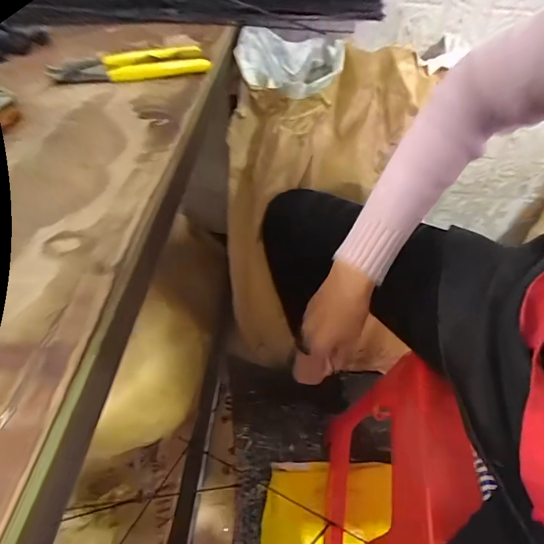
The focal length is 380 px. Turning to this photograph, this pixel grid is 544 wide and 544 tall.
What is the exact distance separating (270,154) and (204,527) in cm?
71.6

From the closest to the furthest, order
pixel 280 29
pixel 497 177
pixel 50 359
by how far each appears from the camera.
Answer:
pixel 50 359 < pixel 280 29 < pixel 497 177

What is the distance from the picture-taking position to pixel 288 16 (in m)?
0.531

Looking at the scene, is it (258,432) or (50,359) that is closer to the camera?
(50,359)

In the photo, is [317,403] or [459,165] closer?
[459,165]

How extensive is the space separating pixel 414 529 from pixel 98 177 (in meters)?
0.480

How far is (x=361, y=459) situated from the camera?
86.4 centimetres

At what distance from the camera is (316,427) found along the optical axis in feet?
2.893

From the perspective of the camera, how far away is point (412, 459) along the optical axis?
1.534ft

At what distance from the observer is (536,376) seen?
29.3cm

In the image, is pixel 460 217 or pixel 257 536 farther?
pixel 460 217

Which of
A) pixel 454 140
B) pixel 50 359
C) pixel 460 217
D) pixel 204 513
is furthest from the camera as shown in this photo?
pixel 460 217

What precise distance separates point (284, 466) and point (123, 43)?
0.793 meters

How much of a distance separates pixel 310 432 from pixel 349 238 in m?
0.615

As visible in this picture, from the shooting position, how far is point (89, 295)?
0.225 metres

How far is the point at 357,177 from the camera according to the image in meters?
0.587

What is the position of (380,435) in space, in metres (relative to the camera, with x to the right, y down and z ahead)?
(0.255, 0.383, 0.896)

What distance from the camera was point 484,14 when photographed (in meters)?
0.630

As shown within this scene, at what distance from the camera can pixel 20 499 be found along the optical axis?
161 mm

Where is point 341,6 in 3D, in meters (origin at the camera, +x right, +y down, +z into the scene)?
(0.096, -0.365, 0.525)

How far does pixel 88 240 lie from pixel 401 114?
1.466 feet

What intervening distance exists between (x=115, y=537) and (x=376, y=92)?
888mm

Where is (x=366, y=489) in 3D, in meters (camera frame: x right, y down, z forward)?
(0.201, 0.464, 0.817)
